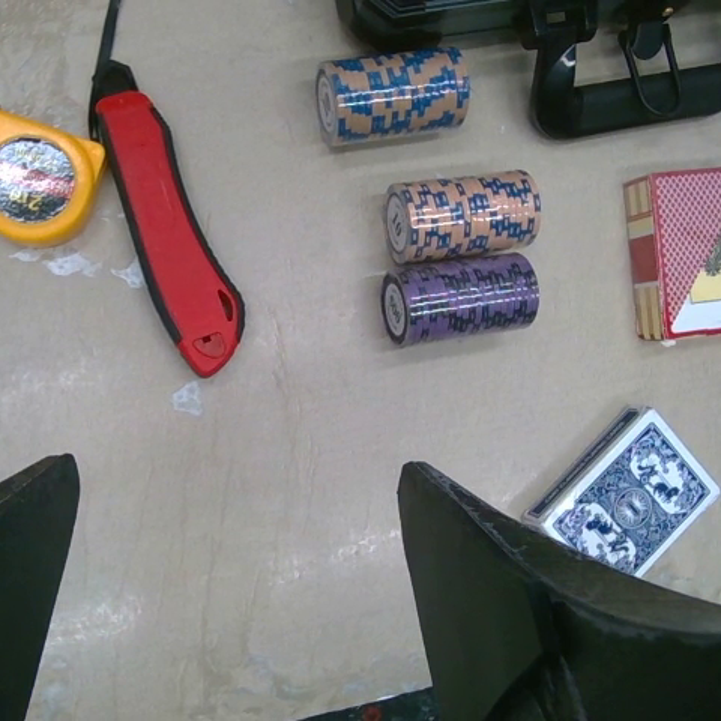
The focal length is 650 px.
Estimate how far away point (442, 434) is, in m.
0.35
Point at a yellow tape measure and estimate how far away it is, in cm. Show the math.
Pixel: (29, 184)
Edges: (10, 238), (51, 128)
Apparent size = √((51 - 10)² + (238 - 128)²) = 117 px
Actual size ≈ 5.4 cm
Depth = focal length × actual size / apparent size = 650 × 5.4 / 117 = 30.0 cm
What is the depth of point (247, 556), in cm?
33.8
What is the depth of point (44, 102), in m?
0.32
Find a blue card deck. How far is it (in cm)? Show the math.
Pixel: (634, 491)
Edges: (581, 457), (670, 544)
Apparent size = √((670 - 581)² + (544 - 457)²) = 124 px
Actual size ≈ 6.8 cm
Depth = focal length × actual size / apparent size = 650 × 6.8 / 124 = 35.6 cm
